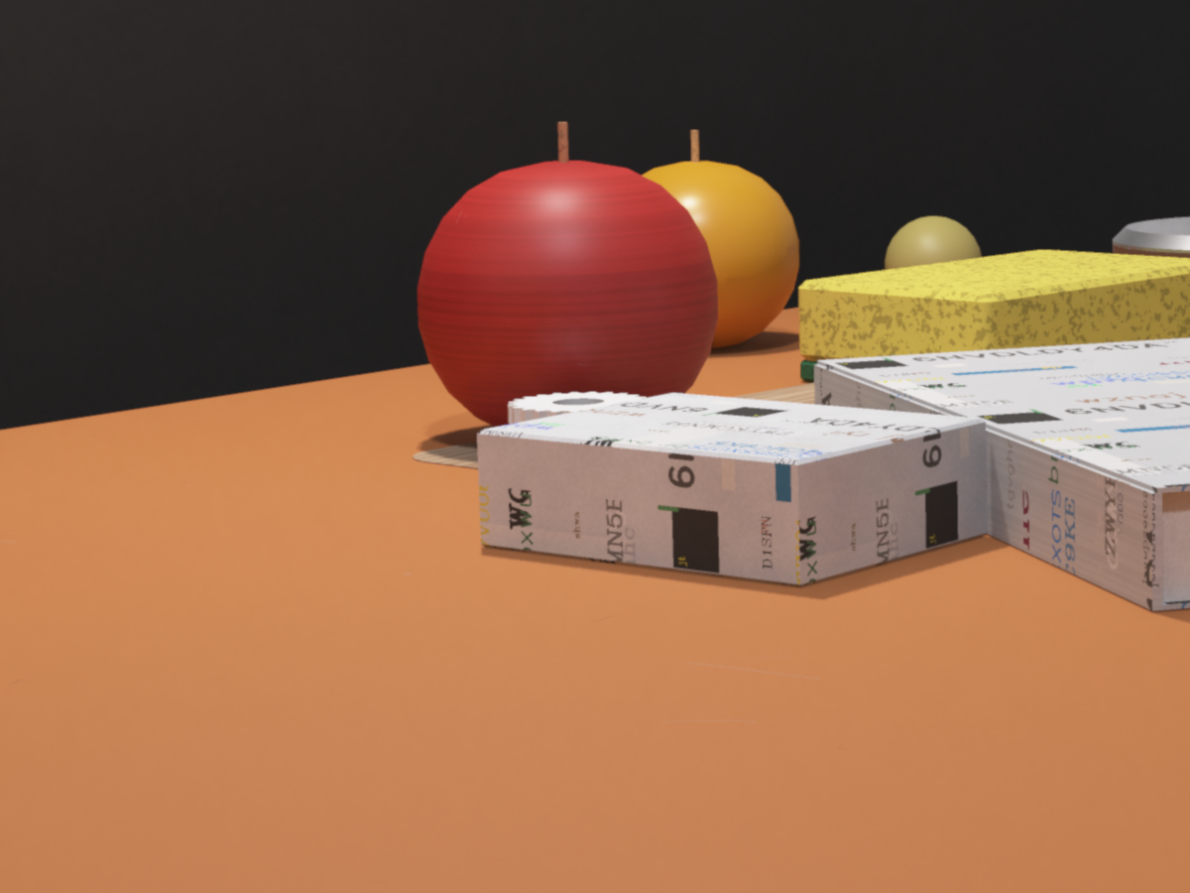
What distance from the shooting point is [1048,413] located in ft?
2.31

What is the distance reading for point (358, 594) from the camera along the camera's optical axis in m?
0.65

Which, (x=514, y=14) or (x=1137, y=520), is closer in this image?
(x=1137, y=520)

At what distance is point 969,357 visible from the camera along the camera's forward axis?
80.4 centimetres

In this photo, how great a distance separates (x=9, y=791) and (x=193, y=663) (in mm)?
91

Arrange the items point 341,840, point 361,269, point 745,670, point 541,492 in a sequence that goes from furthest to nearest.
1. point 361,269
2. point 541,492
3. point 745,670
4. point 341,840

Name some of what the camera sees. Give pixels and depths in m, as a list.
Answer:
- sponge (994, 306): 0.892 m

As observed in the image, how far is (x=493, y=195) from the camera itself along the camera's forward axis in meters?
0.82

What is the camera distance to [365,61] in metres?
1.22

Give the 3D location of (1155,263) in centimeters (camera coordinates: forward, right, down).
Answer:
(96.4, 16.7, -5.5)

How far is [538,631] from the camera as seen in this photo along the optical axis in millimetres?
609

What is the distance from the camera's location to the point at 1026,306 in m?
0.90

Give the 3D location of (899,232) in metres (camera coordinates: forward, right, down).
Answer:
(1.107, 0.104, -0.073)

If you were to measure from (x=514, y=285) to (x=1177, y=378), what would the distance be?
0.545ft

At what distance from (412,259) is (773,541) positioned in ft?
2.01

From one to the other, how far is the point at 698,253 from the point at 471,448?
0.08 metres

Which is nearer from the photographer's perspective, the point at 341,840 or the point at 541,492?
the point at 341,840

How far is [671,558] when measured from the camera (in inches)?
26.07
